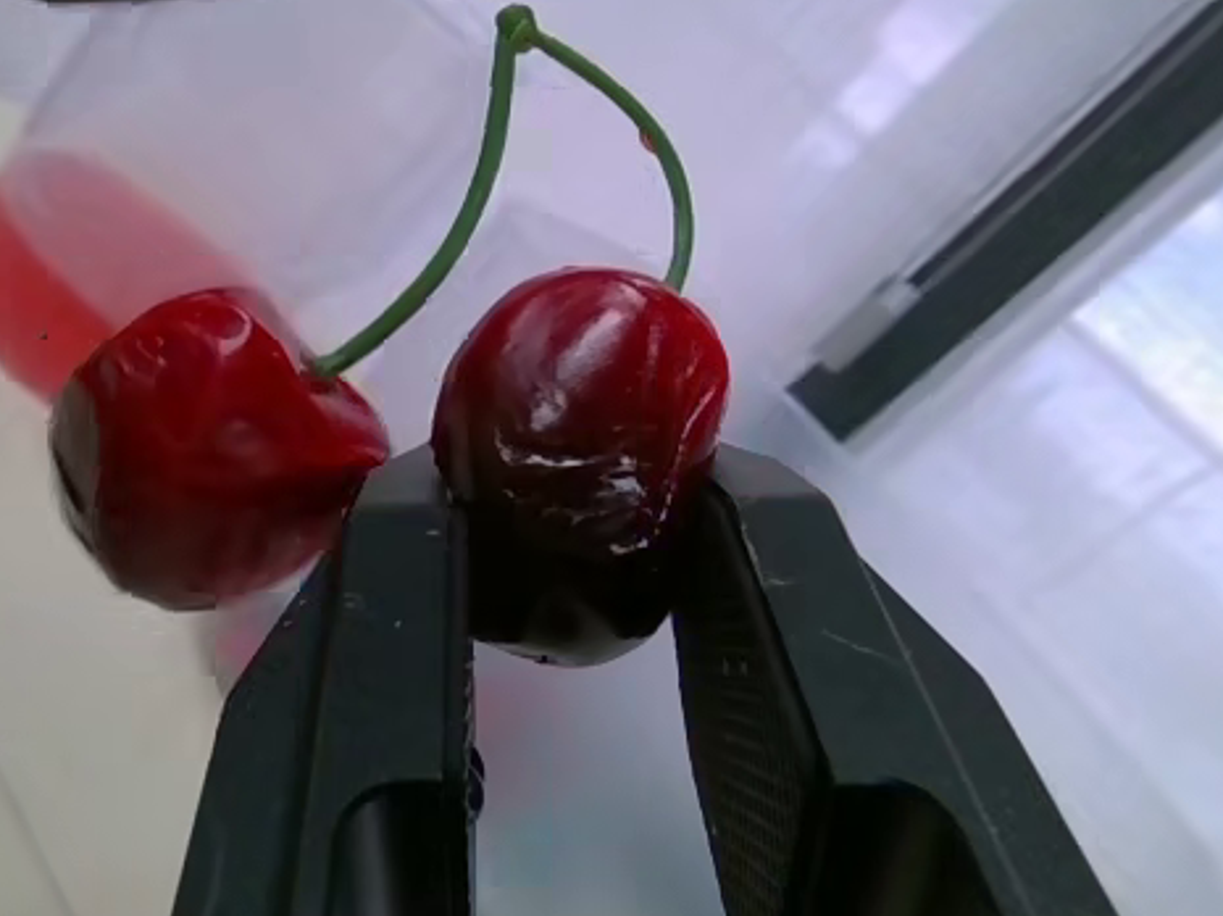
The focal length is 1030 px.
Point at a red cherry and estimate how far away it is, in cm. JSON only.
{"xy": [214, 461], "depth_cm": 9.1}
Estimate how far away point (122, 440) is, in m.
0.09
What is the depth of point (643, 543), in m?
0.08
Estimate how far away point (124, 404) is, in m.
0.09
